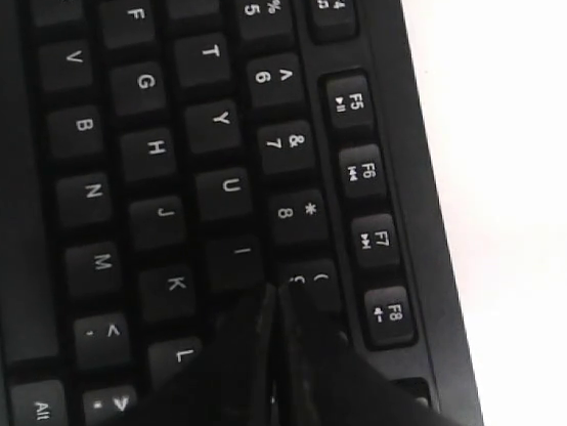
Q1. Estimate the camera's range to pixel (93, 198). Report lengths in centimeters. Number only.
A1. 13.7

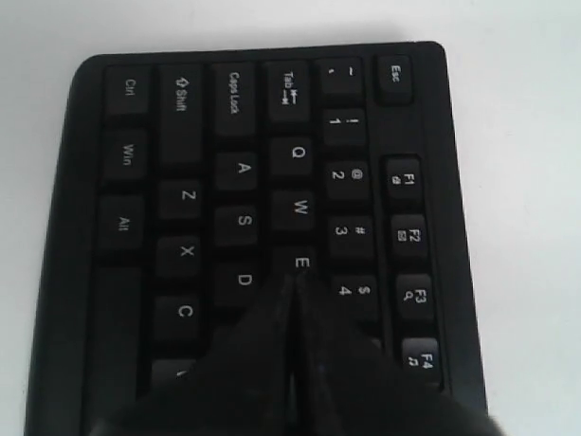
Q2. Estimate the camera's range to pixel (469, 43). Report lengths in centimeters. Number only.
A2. 18.8

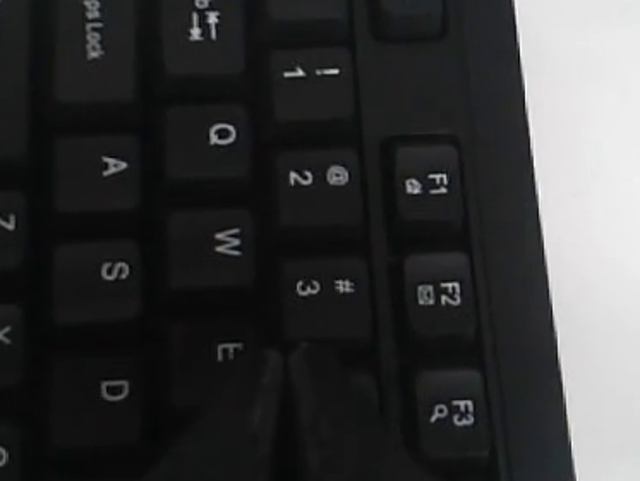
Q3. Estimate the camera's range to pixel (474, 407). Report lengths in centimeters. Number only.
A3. 13.9

